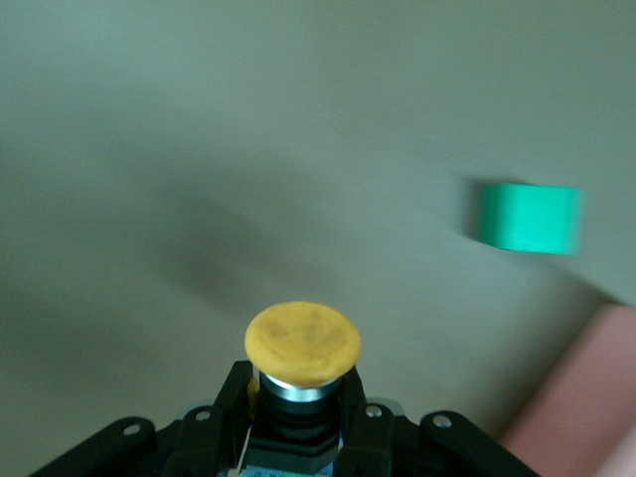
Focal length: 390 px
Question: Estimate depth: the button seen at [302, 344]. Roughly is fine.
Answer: Approx. 13 cm.

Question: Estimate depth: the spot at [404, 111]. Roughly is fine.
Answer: Approx. 32 cm.

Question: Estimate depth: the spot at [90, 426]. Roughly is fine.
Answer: Approx. 36 cm.

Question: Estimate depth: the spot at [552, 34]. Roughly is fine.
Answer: Approx. 30 cm.

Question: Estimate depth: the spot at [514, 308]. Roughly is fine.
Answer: Approx. 33 cm.

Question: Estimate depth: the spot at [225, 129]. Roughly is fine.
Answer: Approx. 32 cm.

